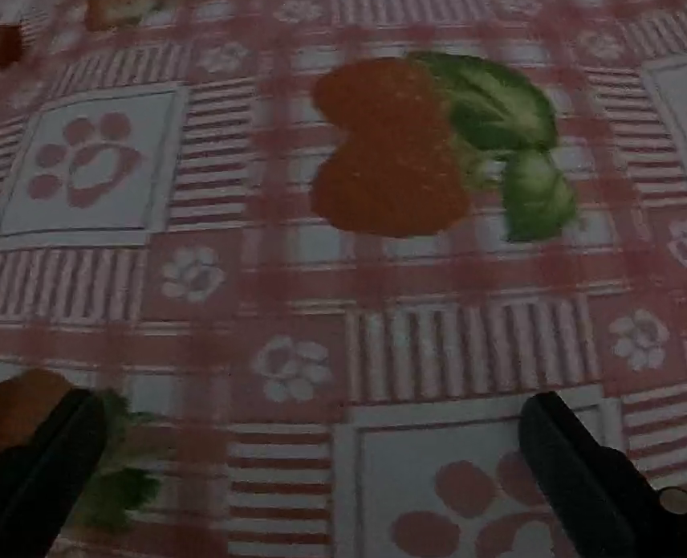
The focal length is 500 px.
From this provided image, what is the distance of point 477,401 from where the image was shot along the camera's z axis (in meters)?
0.119

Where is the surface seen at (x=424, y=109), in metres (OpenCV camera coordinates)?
(0.028, -0.056, 0.158)

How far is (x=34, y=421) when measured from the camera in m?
0.119

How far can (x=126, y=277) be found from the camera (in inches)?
5.42

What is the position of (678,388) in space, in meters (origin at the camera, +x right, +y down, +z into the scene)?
(0.094, 0.032, 0.113)

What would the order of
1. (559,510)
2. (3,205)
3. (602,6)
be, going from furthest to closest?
(602,6)
(3,205)
(559,510)

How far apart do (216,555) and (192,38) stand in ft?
0.620

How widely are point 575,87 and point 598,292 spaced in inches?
3.22

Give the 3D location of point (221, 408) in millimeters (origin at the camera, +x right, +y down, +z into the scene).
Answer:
(-31, 33, 122)

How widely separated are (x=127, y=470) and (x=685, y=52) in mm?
250

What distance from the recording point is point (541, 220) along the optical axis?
0.138m

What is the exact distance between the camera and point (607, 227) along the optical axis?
135 millimetres

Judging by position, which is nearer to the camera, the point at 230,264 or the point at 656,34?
the point at 230,264

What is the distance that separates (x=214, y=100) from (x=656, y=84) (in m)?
0.172

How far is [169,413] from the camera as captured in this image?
121 millimetres

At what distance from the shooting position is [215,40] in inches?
7.14

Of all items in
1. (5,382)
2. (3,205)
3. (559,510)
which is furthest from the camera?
(3,205)

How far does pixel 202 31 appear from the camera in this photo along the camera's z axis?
18.5 cm

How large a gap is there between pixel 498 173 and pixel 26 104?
0.638ft

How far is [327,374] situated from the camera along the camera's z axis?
0.124 m

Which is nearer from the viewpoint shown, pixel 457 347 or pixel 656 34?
pixel 457 347

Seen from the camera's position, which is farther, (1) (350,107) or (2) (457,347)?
(1) (350,107)

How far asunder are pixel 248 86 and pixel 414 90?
6.0 centimetres
